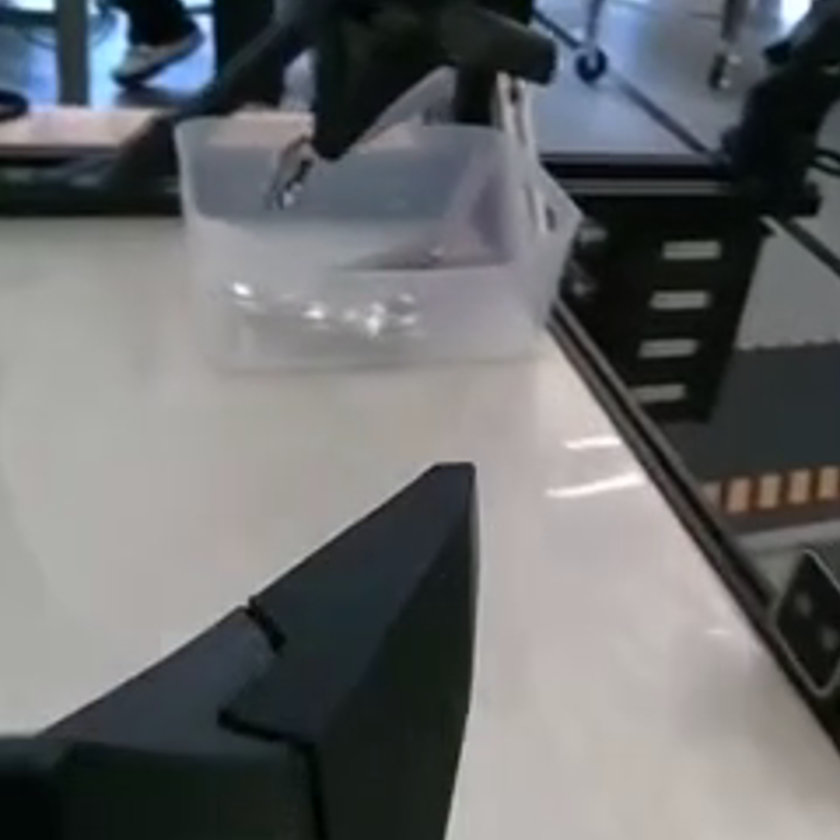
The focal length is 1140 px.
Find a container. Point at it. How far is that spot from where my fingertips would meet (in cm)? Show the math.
Where the fingertips would meet: pixel (668, 518), depth ≈ 11.0 cm
Container: pixel (449, 285), depth ≈ 59.6 cm
Ahead = object depth - fingertip depth = 59.6 - 11.0 = 48.6 cm
Right of the fingertips ≈ -7.0 cm
Down from the fingertips ≈ -3.7 cm
Straight-line distance = √(ahead² + right² + down²) = √(48.6² + (-7.0)² + (-3.7)²) = 49.2 cm
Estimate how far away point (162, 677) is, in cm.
6.6
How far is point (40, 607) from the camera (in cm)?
40.8
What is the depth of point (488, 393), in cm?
59.1
